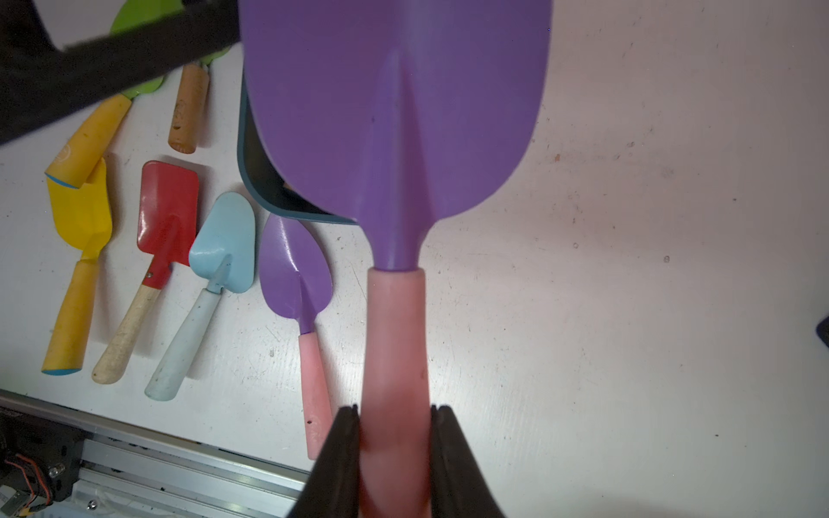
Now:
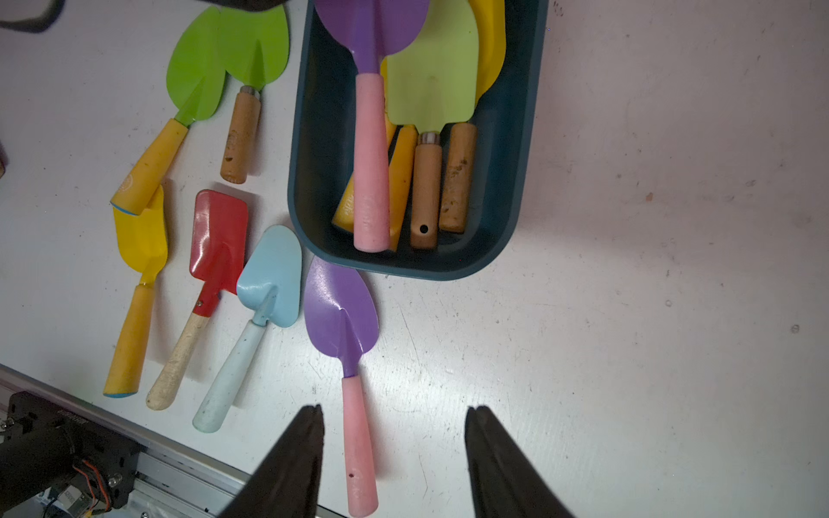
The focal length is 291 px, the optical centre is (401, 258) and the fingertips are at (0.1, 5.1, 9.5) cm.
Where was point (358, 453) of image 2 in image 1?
[315, 401]
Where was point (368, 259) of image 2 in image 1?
[321, 214]
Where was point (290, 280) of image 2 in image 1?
[244, 247]
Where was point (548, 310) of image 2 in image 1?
[482, 258]
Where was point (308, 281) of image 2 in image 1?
[263, 246]
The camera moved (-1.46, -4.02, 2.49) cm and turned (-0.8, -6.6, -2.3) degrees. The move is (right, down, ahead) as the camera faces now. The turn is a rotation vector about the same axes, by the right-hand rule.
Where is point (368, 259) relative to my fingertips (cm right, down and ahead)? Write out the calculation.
Same point in image 1: (321, 214)
Lens distortion: small, but non-square pixels can throw off triangulation
Estimated depth: about 21.8 cm
Right of the camera = (x - centre x) * depth / focal length = (368 - 401) * 21.8 / 291 = -2.5 cm
Down from the camera = (y - centre y) * depth / focal length = (259 - 258) * 21.8 / 291 = 0.1 cm
From the fingertips = (right, down, depth) - fingertips = (-2.5, 0.1, 21.8) - (0.1, 5.1, 9.5) = (-2.6, -5.0, 12.3) cm
Between the fingers? no
